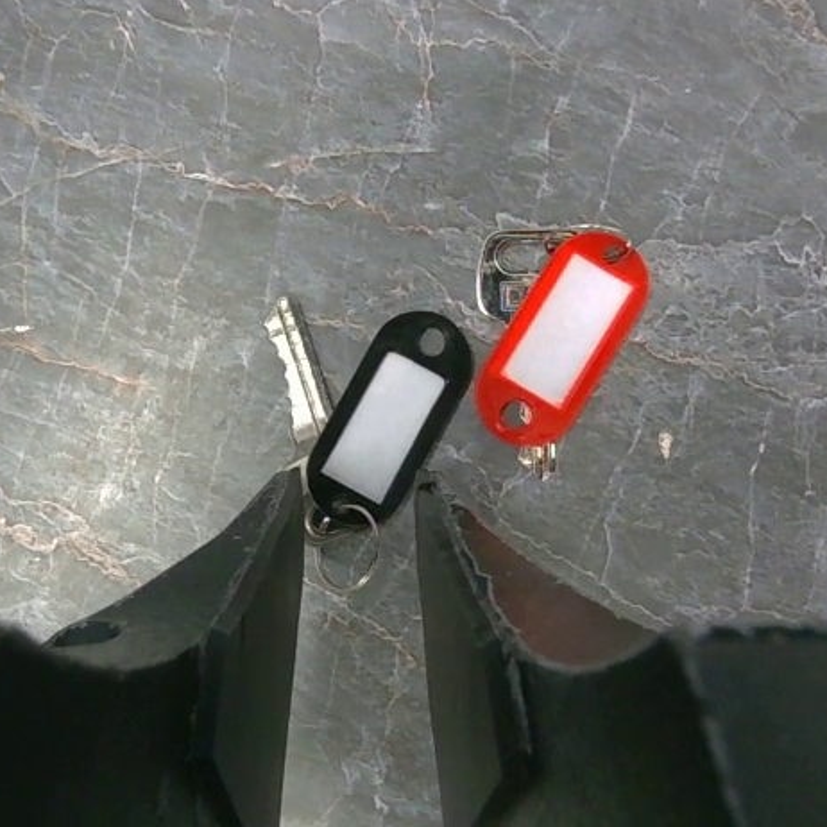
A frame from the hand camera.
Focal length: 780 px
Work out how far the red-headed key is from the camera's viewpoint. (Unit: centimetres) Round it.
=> 16 centimeters
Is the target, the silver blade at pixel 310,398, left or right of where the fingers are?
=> left
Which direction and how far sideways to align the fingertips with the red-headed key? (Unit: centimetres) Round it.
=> right: 5 centimeters
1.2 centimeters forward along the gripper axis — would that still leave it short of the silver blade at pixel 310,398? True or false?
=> true
